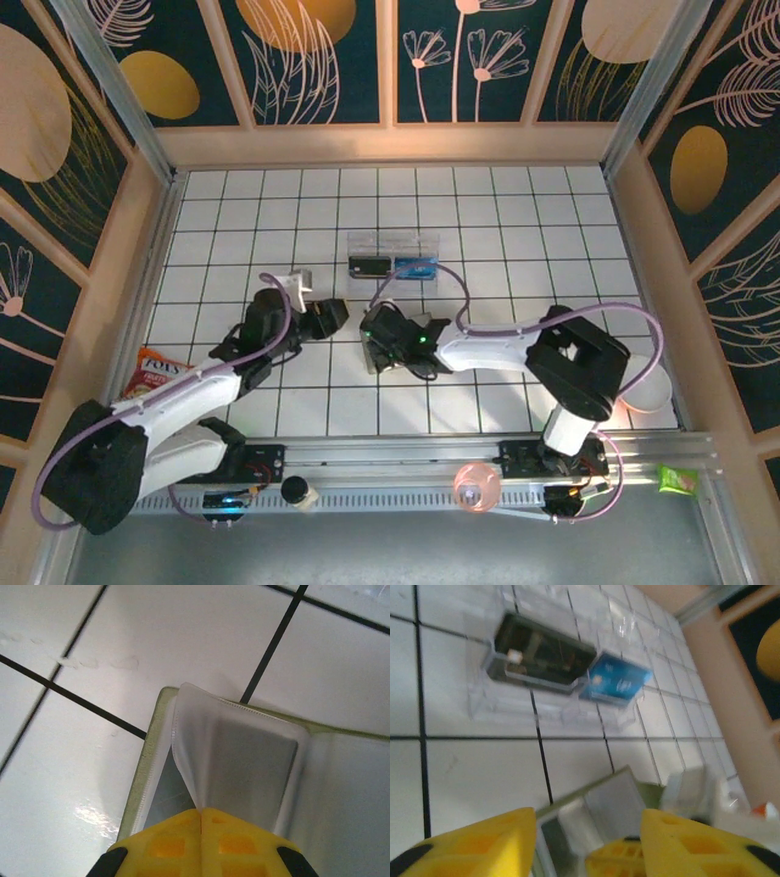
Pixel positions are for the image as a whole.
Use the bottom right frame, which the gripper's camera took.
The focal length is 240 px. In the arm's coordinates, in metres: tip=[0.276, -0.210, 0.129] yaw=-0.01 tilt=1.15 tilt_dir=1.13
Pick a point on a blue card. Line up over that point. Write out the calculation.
Blue card: at (615, 682)
Where the gripper would land: (473, 841)
Offset right in the picture ≈ 0.100 m
Offset up in the picture ≈ 0.166 m
Picture right, in the arm's axes = (cos(yaw), sin(yaw)) = (cos(-0.01), sin(-0.01)) = (1.000, -0.010)
Picture up, in the arm's axes = (-sin(yaw), cos(yaw)) = (0.010, 1.000)
Move = offset right × picture right + offset up × picture up = 0.100 × (1.000, -0.010) + 0.166 × (0.010, 1.000) = (0.102, 0.165) m
New position = tip + move = (0.276, -0.210) + (0.102, 0.165) = (0.378, -0.045) m
Length of the move = √(0.102² + 0.165²) = 0.194 m
Lined up before the move (within 0.02 m)? 0.194 ≥ 0.02, so no
